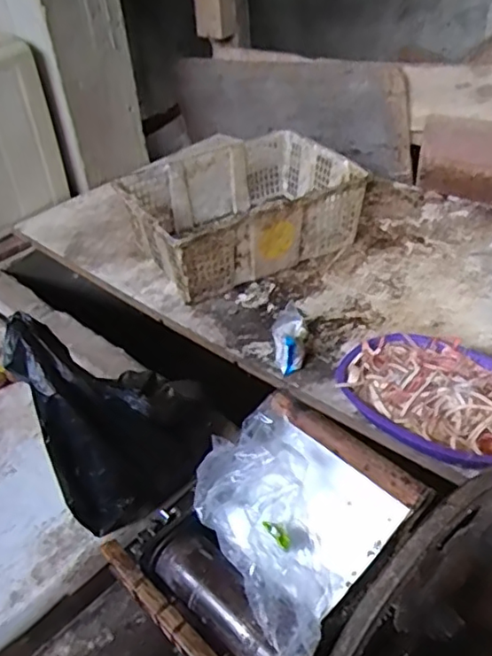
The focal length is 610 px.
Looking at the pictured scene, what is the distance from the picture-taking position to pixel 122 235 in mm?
1482

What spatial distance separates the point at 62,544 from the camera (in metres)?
0.848

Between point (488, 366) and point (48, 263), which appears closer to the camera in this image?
point (488, 366)

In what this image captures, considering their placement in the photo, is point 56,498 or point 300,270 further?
point 300,270

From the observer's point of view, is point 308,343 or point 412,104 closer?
point 308,343

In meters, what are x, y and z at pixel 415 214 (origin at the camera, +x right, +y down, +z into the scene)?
(0.399, -0.266, 1.487)

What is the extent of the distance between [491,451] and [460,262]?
22.37 inches

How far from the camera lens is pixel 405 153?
1.630 meters

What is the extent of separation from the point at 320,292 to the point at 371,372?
338 millimetres

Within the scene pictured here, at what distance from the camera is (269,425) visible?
22.38 inches

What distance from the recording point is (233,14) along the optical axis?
6.098 feet

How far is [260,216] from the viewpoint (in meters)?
1.219

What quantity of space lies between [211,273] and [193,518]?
2.432 ft

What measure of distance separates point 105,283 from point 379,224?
2.136 ft

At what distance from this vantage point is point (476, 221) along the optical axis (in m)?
1.414

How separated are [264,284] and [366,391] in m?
0.445

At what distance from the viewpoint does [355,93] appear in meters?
1.602

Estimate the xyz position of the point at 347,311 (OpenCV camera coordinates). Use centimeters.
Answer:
(19.8, -3.1, 120.7)

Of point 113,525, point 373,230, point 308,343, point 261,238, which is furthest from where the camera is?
point 373,230

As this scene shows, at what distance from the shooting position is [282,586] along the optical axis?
1.642 ft

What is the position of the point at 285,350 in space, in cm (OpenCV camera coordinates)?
(6.7, 3.9, 105.0)

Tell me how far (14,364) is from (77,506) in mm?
224

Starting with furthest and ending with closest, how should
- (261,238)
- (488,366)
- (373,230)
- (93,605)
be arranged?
1. (373,230)
2. (261,238)
3. (488,366)
4. (93,605)
